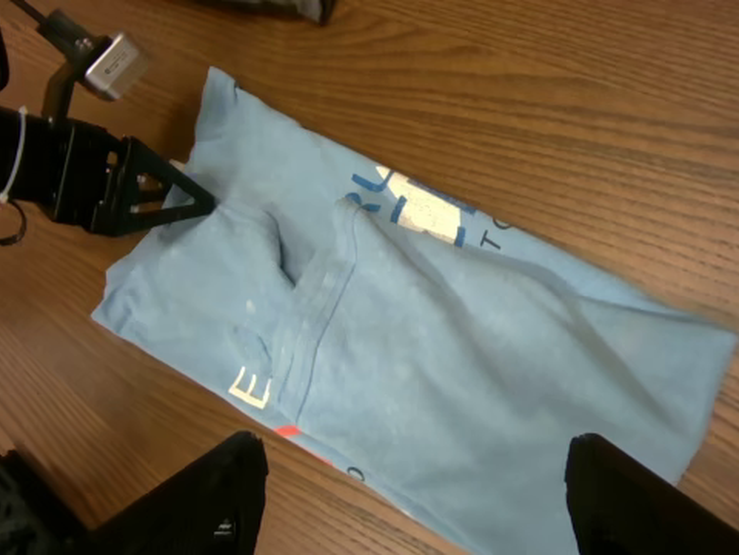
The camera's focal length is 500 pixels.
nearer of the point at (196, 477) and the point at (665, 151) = The point at (196, 477)
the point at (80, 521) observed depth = 458 mm
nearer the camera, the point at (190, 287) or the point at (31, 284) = The point at (190, 287)
